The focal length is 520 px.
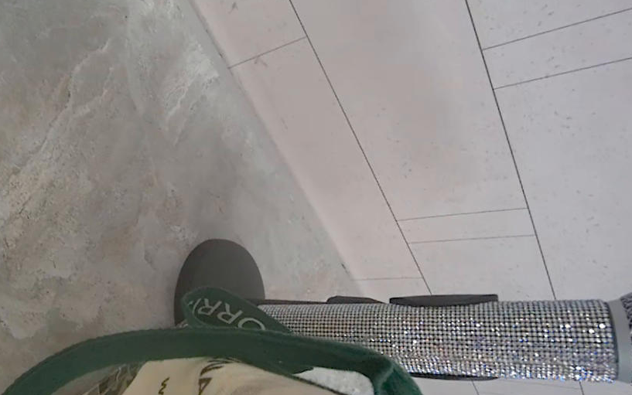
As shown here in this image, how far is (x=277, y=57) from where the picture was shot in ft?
1.770

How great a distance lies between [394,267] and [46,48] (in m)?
0.500

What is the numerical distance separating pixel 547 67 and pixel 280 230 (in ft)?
0.833

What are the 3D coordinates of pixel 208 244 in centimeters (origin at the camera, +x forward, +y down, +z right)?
(44.0, 3.9, -9.3)

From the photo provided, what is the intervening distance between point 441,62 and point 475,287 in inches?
11.11

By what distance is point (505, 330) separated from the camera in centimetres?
32.7

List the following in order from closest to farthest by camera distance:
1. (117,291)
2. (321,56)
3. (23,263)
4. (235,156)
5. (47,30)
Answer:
(23,263) → (47,30) → (117,291) → (235,156) → (321,56)

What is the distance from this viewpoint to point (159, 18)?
0.418 m

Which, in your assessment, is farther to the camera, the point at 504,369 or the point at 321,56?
the point at 321,56

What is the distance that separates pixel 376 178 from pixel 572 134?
17.1 centimetres

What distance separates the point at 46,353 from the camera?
0.297m

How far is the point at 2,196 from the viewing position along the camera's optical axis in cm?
28.0

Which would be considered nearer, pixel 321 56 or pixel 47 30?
pixel 47 30

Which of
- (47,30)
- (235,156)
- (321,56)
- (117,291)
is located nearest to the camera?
(47,30)

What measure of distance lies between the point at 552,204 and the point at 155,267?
1.285ft

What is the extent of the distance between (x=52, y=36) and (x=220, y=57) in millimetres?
184

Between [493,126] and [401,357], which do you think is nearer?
[401,357]

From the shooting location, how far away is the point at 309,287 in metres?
0.596

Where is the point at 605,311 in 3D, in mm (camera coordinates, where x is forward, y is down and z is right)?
(316, 55, 135)

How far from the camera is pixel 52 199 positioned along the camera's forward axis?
0.311 meters

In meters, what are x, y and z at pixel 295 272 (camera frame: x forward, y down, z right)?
(0.571, 0.076, -0.026)

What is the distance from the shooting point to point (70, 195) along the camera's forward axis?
12.75 inches

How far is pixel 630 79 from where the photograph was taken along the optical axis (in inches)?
19.49
